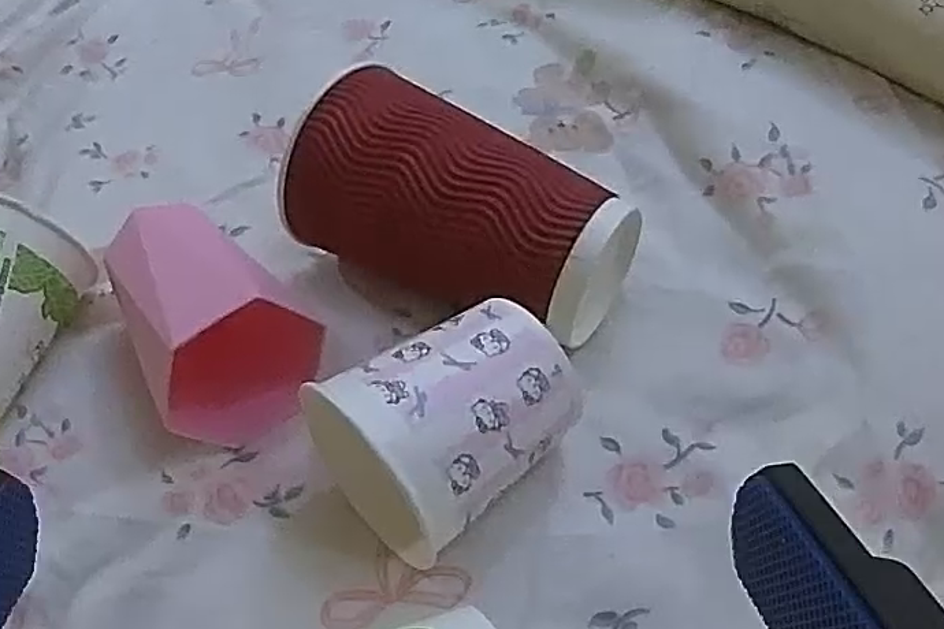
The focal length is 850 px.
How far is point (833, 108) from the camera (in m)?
0.36
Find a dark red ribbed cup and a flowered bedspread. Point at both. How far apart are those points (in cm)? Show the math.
Dark red ribbed cup: at (401, 185), depth ≈ 31.2 cm
Flowered bedspread: at (872, 296), depth ≈ 28.8 cm
Difference in the image plane ≈ 18.8 cm
Depth difference = 31.2 - 28.8 = 2.4 cm
Straight-line distance = sqrt(difference in the image plane^2 + depth difference^2) = sqrt(18.8^2 + 2.4^2) = 19.0 cm
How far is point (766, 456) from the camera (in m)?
0.26
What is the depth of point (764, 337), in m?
0.30
